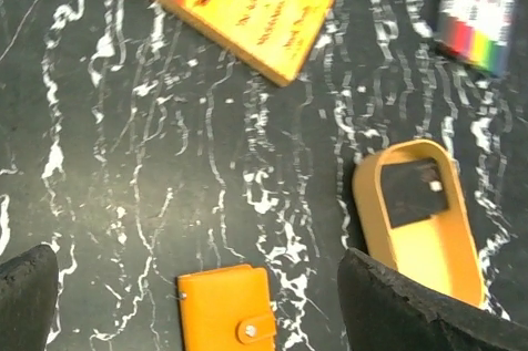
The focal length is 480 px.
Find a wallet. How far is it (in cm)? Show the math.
Pixel: (227, 319)
Endpoints: (184, 339), (275, 324)
Apparent span = sqrt((275 - 184)^2 + (339 - 324)^2) = 92 px
Physical span ≈ 8.1 cm
Distance = focal length * physical span / apparent span = 480 * 8.1 / 92 = 42.3 cm
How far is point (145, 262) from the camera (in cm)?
40.7
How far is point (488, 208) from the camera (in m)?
0.552
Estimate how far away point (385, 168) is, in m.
0.468
